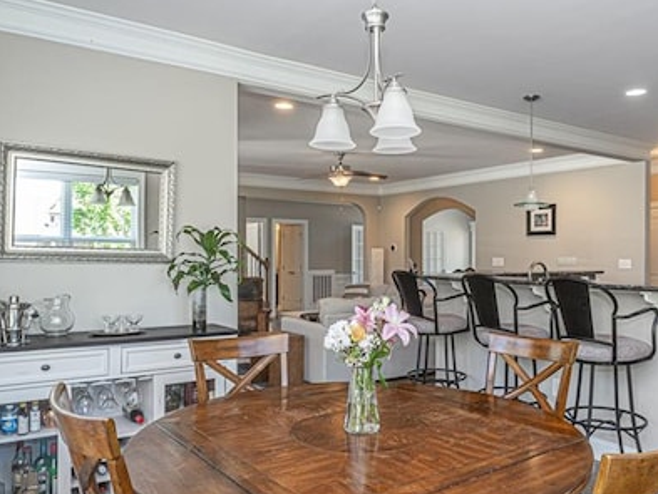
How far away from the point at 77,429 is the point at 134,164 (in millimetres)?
2376

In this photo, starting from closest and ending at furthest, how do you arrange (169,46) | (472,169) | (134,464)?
(134,464)
(169,46)
(472,169)

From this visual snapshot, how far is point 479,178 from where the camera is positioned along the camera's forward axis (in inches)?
356

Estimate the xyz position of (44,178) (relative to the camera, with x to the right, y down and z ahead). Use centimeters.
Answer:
(-150, -36, 332)

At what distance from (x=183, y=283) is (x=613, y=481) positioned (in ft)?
9.93

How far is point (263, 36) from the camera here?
3557 mm

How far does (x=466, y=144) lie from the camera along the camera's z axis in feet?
22.8

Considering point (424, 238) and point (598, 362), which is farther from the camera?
point (424, 238)

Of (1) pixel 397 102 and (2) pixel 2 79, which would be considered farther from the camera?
(2) pixel 2 79

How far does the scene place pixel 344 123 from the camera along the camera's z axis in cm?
235

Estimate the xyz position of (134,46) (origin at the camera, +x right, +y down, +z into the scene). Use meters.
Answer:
(-1.09, -1.13, 3.52)

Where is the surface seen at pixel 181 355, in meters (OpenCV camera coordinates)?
(-0.78, 0.59, 3.26)

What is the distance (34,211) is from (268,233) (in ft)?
25.3

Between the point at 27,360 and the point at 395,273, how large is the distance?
8.55 feet

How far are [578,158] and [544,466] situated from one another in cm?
682

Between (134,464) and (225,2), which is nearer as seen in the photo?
(134,464)

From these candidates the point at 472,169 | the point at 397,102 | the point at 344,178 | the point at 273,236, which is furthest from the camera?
the point at 273,236

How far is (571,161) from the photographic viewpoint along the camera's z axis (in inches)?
300

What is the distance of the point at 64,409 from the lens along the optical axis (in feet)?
5.24

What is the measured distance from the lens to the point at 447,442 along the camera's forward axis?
5.63 ft

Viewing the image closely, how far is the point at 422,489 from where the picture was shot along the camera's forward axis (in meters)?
1.37

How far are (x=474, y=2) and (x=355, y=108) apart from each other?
1.90 metres

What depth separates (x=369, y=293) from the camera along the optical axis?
827cm
